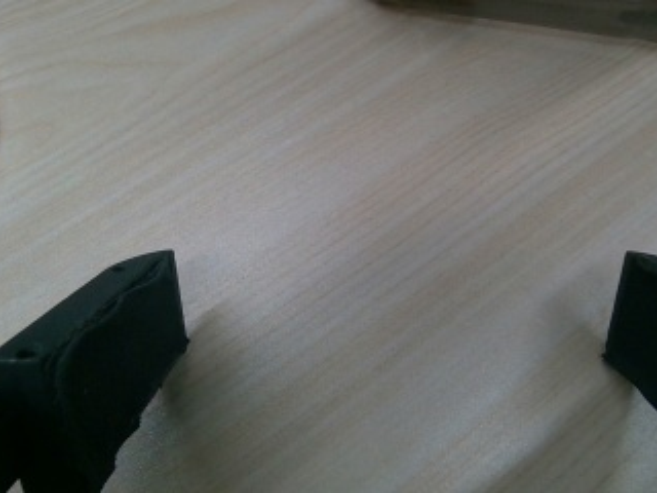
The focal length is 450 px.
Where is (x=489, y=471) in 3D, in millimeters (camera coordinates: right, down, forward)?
(33, 46, 89)

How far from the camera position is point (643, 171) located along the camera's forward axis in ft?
0.38

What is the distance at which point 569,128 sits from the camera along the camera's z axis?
0.12 m

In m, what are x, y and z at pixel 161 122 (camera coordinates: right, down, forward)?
(-0.049, -0.036, 0.134)

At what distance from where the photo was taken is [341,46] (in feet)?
0.47

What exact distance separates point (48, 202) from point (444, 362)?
11.1 centimetres

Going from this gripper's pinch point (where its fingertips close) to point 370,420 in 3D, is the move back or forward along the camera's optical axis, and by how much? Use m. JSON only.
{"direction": "back", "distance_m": 0.018}

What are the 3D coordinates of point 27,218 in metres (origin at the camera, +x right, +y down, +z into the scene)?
(-0.079, -0.007, 0.122)

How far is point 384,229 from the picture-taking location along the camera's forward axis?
4.49 inches

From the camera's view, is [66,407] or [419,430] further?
[419,430]

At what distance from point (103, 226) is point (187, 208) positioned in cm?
2.2

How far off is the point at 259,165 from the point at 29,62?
0.09 meters

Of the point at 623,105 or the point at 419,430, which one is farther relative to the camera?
the point at 623,105

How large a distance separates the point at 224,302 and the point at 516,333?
0.226ft

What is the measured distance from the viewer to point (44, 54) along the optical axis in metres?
0.15

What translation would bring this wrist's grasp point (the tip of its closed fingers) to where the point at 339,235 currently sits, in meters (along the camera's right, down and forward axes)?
(-0.014, -0.010, 0.001)

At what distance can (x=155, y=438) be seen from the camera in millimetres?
96

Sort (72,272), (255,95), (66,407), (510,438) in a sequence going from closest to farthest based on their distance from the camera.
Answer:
(66,407) < (510,438) < (72,272) < (255,95)

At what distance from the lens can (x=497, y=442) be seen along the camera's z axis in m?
0.09

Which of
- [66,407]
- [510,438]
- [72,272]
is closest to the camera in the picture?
[66,407]

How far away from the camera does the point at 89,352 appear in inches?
2.54

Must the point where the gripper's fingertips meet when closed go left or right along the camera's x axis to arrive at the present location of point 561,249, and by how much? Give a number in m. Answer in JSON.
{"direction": "right", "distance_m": 0.042}

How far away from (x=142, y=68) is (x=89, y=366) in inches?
4.34

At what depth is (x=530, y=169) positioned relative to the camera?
4.69 inches

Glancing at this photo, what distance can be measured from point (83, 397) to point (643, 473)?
0.341 ft

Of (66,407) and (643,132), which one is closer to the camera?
(66,407)

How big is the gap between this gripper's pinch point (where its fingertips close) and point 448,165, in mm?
35
